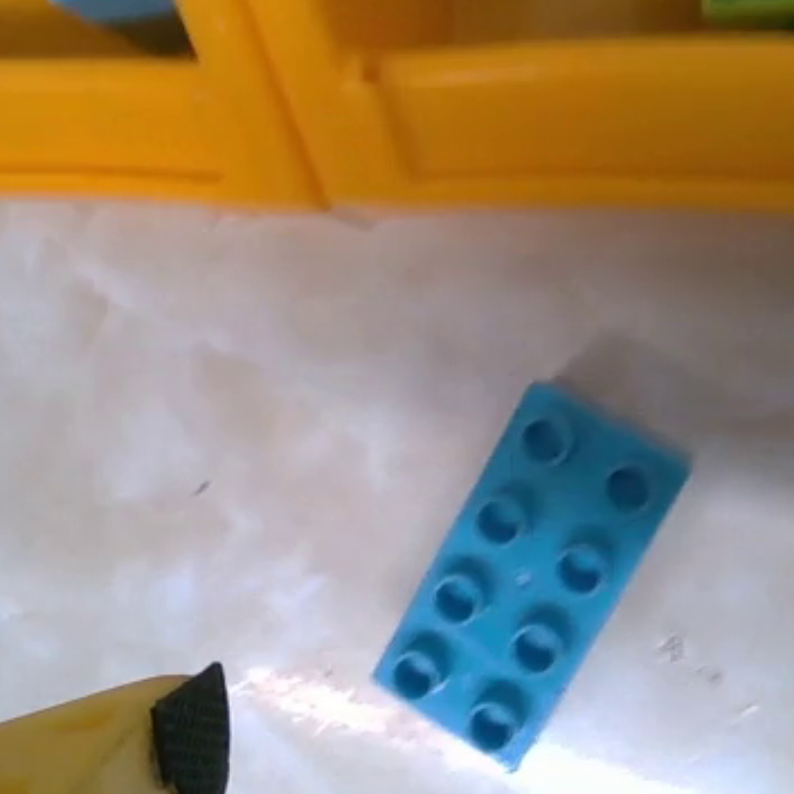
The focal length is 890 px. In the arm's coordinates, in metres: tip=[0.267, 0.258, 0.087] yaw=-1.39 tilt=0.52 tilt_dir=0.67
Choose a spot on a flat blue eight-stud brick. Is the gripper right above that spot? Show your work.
Flat blue eight-stud brick: at (531, 567)
Where the gripper would land: (607, 593)
Gap right in the image ≈ -0.013 m
Gap up in the image ≈ 0.004 m
Image right, in the arm's axes = (cos(yaw), sin(yaw)) = (cos(-1.39), sin(-1.39)) = (0.180, -0.984)
Image up, in the arm's axes = (-sin(yaw), cos(yaw)) = (0.984, 0.180)
Move = gap right · image right + gap up · image up = -0.013 · (0.180, -0.984) + 0.004 · (0.984, 0.180) = (0.002, 0.014) m
New position = tip + move = (0.267, 0.258) + (0.002, 0.014) = (0.269, 0.272) m
Length of the move = √(0.002² + 0.014²) = 0.014 m
Lined up (within 0.02 m)? 0.014 < 0.02, so yes
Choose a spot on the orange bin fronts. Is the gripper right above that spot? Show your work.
Orange bin fronts: at (693, 118)
Where the gripper would land: (607, 593)
Gap right in the image ≈ 0.016 m
Gap up in the image ≈ 0.073 m
Image right, in the arm's axes = (cos(yaw), sin(yaw)) = (cos(-1.39), sin(-1.39)) = (0.180, -0.984)
Image up, in the arm's axes = (-sin(yaw), cos(yaw)) = (0.984, 0.180)
Move = gap right · image right + gap up · image up = 0.016 · (0.180, -0.984) + 0.073 · (0.984, 0.180) = (0.075, -0.003) m
New position = tip + move = (0.267, 0.258) + (0.075, -0.003) = (0.342, 0.255) m
Length of the move = √(0.075² + (-0.003)²) = 0.075 m
Lined up (within 0.02 m)? 0.075 ≥ 0.02, so no
